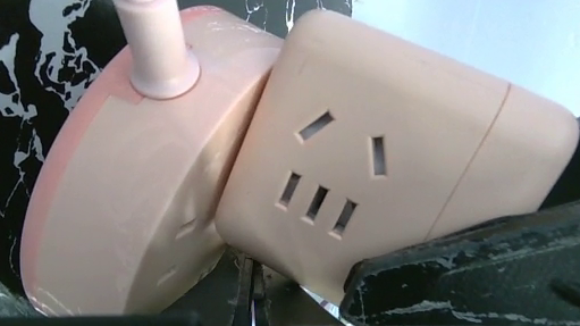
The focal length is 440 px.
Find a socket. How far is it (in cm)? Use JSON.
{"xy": [118, 235], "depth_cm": 8.4}
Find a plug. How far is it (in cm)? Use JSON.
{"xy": [384, 147], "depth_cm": 8.3}
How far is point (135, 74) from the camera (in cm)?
8.5
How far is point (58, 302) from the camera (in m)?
0.09
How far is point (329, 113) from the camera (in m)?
0.09
